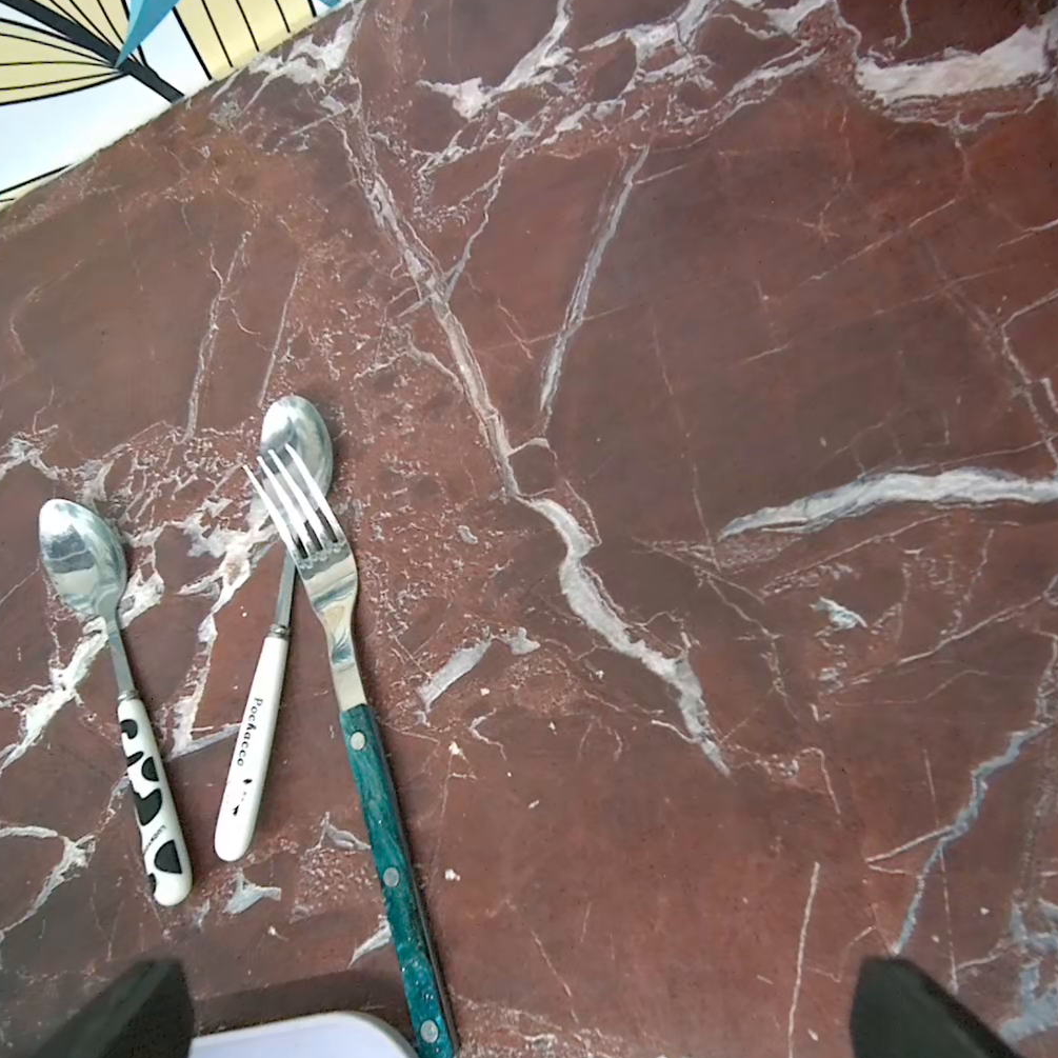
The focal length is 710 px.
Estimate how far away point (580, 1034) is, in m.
0.223
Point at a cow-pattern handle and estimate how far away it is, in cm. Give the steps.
Pixel: (162, 844)
Edge pixels: (122, 698), (178, 902)
Size in the image = √((178 - 122)² + (902 - 698)²) = 212 px
Actual size ≈ 8.4 cm
Distance from the camera = focal length × actual size / size in the image = 710 × 8.4 / 212 = 28.1 cm
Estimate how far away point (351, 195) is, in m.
0.340
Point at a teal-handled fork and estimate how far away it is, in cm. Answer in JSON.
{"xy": [310, 529], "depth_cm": 29.5}
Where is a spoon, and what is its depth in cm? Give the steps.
Pixel: (78, 541)
Edge pixels: (63, 500), (191, 886)
Size in the image = √((191 - 63)² + (886 - 500)²) = 407 px
Actual size ≈ 17.2 cm
Distance from the camera = focal length × actual size / size in the image = 710 × 17.2 / 407 = 30.0 cm
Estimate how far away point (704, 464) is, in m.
0.252
